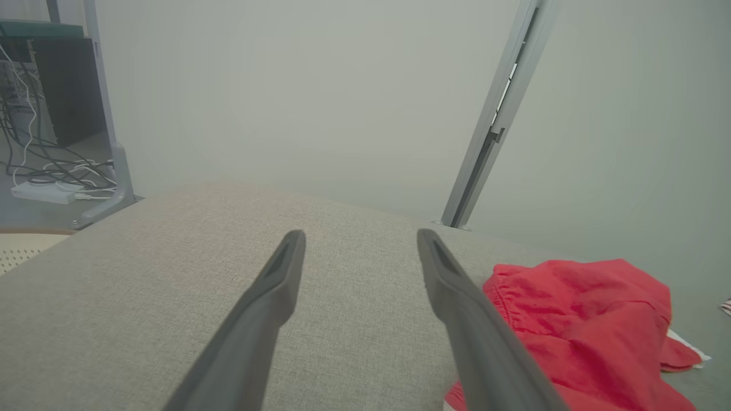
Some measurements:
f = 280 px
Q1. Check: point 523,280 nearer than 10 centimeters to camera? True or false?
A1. false

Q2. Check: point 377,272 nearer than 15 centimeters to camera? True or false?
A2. false

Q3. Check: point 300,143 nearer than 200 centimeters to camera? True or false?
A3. true

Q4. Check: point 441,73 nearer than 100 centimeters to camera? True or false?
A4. true

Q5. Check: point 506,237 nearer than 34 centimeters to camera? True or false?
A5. false

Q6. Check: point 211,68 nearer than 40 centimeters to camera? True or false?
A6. false

